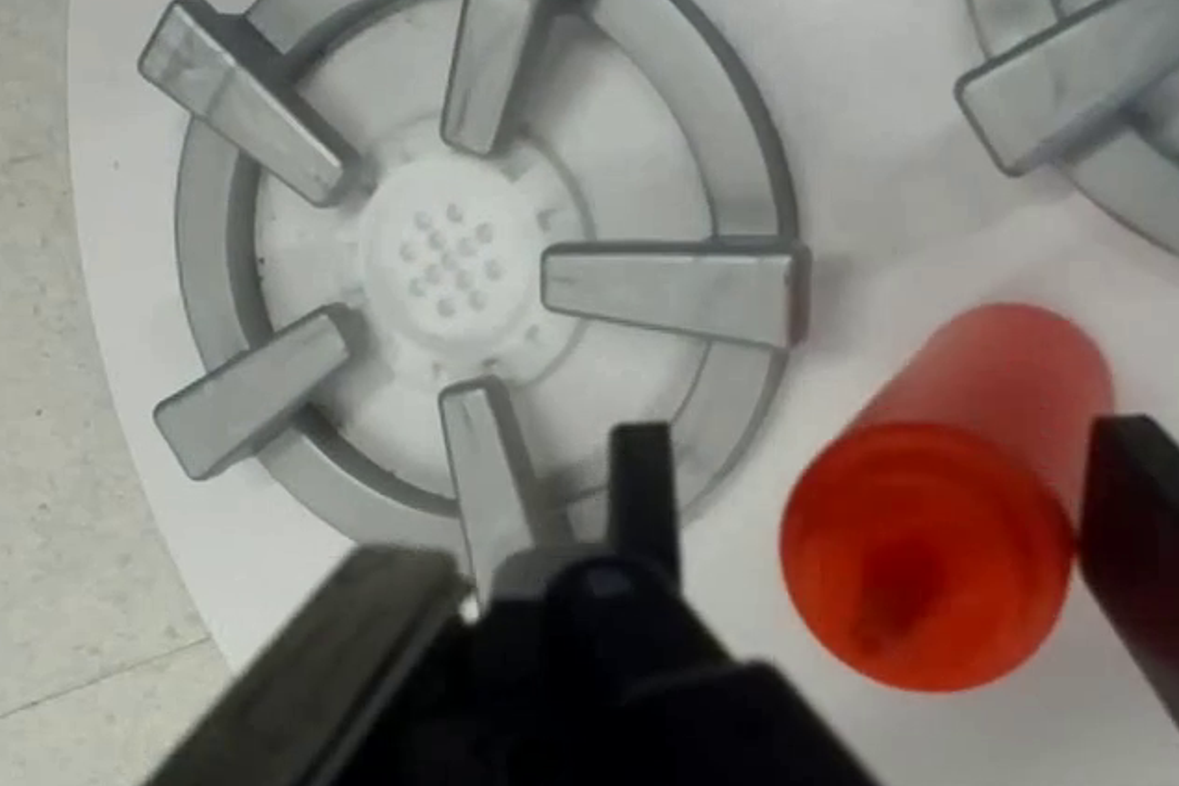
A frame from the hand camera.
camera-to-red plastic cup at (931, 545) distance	0.156 m
